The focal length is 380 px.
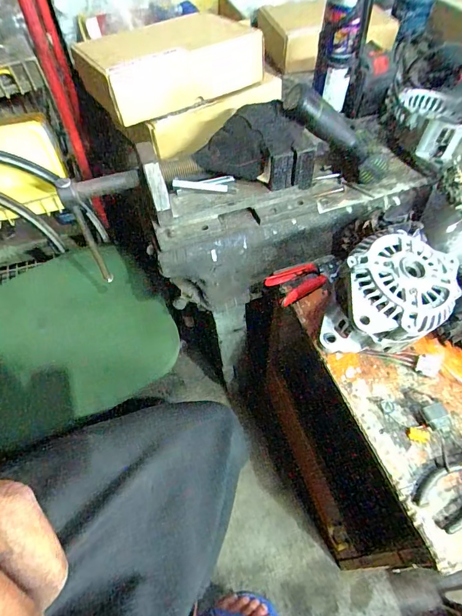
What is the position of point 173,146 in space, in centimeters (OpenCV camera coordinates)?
(-10.0, -28.1, 65.8)

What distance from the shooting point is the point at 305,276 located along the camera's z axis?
2.037 ft

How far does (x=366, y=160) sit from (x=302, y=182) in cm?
10.5

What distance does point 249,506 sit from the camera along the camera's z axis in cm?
85.9

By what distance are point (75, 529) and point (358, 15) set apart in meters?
0.788

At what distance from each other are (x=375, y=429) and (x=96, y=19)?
979 mm

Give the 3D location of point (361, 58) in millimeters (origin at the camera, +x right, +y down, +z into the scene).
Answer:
(229, -438, 664)

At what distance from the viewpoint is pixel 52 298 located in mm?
861

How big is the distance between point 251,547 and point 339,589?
0.192 m

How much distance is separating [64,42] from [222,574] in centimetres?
126.4

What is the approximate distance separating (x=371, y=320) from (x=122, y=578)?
0.352m

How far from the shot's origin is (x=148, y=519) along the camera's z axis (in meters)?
0.375

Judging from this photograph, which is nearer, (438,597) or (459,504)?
(459,504)

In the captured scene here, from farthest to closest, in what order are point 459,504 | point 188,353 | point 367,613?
1. point 188,353
2. point 367,613
3. point 459,504

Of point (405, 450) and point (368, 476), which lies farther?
point (368, 476)

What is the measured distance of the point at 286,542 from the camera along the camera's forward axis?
2.686ft

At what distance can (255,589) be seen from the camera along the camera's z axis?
77.6 cm

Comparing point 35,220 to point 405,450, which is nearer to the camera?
point 405,450

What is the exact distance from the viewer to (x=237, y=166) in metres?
0.578

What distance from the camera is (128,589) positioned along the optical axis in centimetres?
31.8

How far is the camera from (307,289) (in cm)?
58.7

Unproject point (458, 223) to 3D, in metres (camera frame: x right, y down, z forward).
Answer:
(0.340, -0.126, 0.565)

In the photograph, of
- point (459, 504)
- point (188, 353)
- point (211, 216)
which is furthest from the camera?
point (188, 353)
